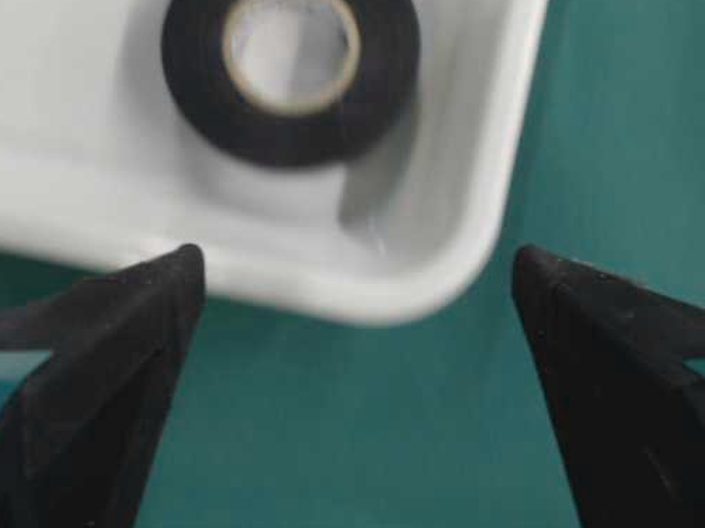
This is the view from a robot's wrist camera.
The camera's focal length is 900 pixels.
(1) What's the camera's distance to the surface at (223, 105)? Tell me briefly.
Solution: The surface at (223, 105) appears at a camera distance of 0.242 meters.
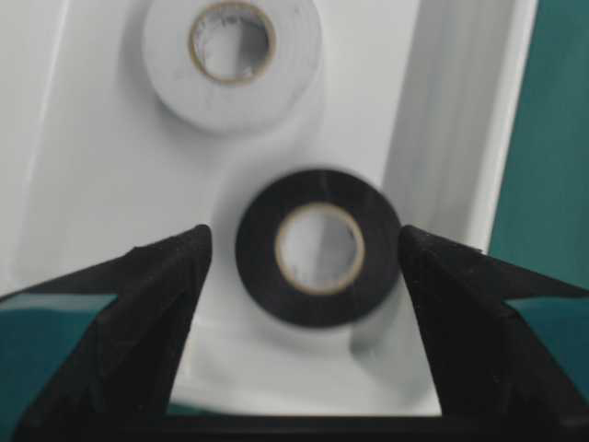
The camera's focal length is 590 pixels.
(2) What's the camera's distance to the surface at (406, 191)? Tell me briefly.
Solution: The surface at (406, 191) appears at a camera distance of 0.263 meters.
